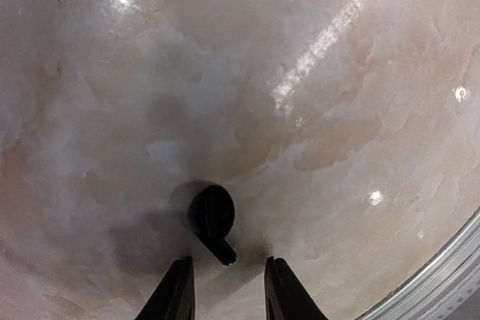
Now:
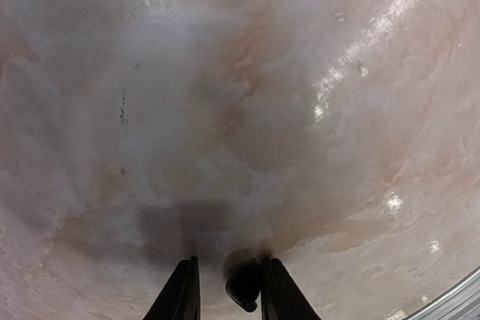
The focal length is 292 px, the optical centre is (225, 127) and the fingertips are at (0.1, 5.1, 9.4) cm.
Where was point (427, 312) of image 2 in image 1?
[436, 266]
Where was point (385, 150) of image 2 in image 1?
[349, 22]
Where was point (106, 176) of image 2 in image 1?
[42, 79]
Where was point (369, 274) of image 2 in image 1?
[363, 206]
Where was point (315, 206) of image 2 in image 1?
[280, 96]
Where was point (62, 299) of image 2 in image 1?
[16, 281]
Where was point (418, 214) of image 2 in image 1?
[406, 115]
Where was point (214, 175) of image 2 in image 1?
[157, 57]
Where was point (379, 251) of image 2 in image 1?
[369, 169]
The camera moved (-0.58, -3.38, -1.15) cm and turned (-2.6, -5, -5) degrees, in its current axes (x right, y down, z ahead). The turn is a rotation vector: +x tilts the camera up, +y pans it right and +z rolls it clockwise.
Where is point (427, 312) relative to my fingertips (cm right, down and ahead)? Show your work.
In image 1: (436, 266)
Lens distortion: too large to triangulate
Depth by eye ≈ 12.8 cm
Right of the camera ≈ 13.0 cm
Down from the camera ≈ 11.9 cm
From the fingertips = (right, down, depth) - fingertips = (13.0, 11.9, 12.8) - (0.1, 5.1, 9.4) = (12.9, 6.8, 3.4) cm
Between the fingers? no
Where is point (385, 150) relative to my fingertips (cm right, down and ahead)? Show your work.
In image 1: (349, 22)
Lens distortion: too large to triangulate
Depth by eye ≈ 7.5 cm
Right of the camera ≈ 4.6 cm
Down from the camera ≈ 0.7 cm
From the fingertips = (right, down, depth) - fingertips = (4.6, 0.7, 7.5) - (0.1, 5.1, 9.4) = (4.5, -4.4, -1.9) cm
Between the fingers? no
